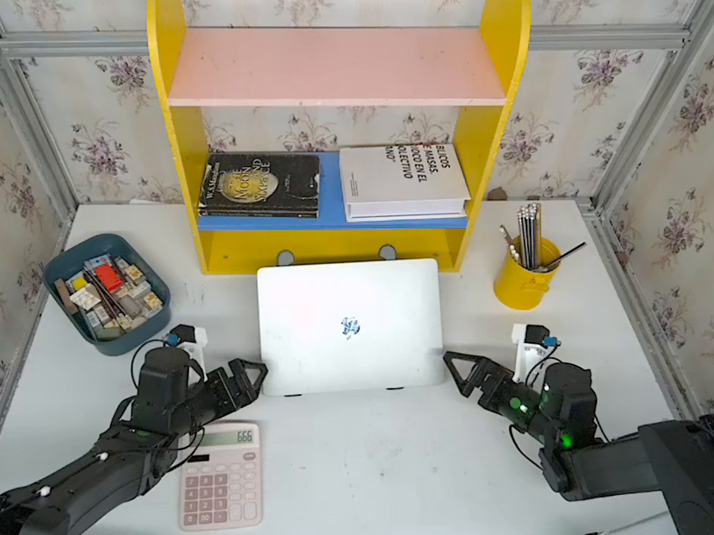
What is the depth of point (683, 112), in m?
1.029
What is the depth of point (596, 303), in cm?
107.0
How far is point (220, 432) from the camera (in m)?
0.869
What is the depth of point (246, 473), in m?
0.835
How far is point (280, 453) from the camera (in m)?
0.884
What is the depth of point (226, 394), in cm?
78.6
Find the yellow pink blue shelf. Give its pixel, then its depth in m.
(198, 69), 0.852 m
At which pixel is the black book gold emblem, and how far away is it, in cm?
(234, 184), 104.2 cm
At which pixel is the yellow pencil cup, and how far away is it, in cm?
(520, 287), 100.1 cm
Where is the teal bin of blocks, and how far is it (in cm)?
(107, 288), 104.4 cm
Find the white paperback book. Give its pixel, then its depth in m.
(376, 183), 1.011 m
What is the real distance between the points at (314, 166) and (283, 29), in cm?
24.9
